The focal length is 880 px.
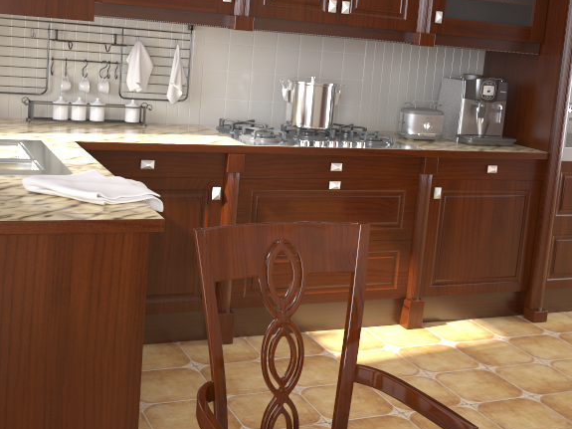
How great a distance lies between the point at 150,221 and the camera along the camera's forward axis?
2.08m

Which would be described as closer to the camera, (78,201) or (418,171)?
(78,201)

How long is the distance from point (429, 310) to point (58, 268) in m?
2.35

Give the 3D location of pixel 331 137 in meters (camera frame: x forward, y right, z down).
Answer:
(3.85, 0.20, -0.34)

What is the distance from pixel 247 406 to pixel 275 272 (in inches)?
29.6

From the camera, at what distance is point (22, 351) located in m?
2.04

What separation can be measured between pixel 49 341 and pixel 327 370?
1.54m

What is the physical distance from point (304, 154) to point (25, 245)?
5.78ft

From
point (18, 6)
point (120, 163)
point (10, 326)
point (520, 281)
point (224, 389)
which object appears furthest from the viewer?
point (520, 281)

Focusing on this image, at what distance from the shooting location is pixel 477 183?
13.0ft

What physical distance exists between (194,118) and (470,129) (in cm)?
130

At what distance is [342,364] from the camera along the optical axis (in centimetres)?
161

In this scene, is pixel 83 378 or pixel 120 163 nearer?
pixel 83 378

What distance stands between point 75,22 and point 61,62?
0.58 ft

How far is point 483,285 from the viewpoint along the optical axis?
13.5 ft

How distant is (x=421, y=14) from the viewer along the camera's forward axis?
3.77 metres

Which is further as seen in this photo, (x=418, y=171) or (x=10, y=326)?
(x=418, y=171)

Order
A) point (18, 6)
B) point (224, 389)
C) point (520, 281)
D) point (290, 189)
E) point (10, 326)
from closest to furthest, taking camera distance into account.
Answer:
point (224, 389), point (18, 6), point (10, 326), point (290, 189), point (520, 281)

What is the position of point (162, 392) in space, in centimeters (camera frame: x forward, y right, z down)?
(310, -42, 61)

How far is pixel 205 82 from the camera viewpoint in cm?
396

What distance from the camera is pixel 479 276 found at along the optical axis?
13.4 ft

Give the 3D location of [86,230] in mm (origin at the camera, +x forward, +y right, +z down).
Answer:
(2024, -452, 35)

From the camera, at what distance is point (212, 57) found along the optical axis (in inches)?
155
